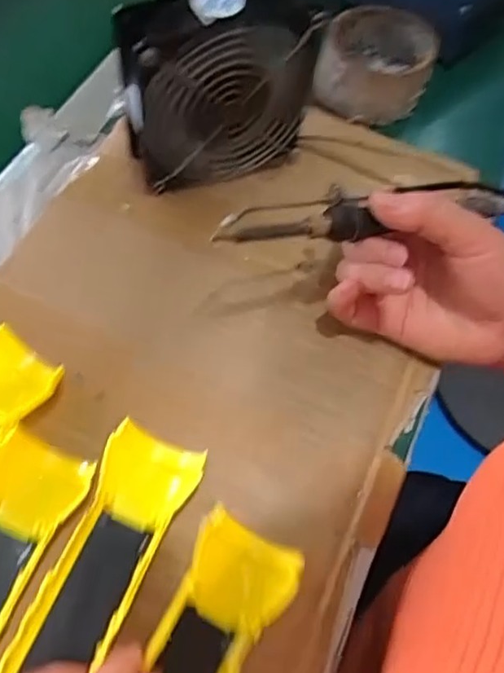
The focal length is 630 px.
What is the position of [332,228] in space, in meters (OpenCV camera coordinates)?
(0.045, -0.060, 0.354)

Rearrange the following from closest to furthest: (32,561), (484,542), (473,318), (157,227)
(484,542), (32,561), (473,318), (157,227)

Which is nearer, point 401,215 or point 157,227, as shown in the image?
point 401,215

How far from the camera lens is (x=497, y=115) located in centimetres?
63.0

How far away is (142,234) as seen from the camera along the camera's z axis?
1.404ft

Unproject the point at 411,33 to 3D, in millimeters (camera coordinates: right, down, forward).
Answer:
(128, -244, 517)

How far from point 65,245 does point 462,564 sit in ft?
0.998

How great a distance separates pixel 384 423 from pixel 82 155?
292 mm

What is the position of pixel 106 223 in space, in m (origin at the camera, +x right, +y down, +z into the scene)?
(-0.101, -0.078, 0.429)

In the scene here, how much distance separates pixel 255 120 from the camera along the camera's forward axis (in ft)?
1.373

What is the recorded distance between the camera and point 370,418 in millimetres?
382

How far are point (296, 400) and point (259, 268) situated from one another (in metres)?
0.097

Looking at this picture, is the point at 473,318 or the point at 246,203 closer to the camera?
the point at 473,318

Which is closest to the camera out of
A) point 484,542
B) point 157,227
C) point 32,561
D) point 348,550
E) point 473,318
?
point 484,542

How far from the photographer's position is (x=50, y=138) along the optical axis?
0.481m

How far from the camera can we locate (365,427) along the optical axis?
1.242 ft

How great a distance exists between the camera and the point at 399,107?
50.5 cm

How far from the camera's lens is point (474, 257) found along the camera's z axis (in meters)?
0.355

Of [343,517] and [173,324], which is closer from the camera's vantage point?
[343,517]

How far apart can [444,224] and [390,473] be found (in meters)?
0.144

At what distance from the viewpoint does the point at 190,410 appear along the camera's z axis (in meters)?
0.372

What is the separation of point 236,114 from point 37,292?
0.568 ft

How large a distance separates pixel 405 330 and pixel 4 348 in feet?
0.798
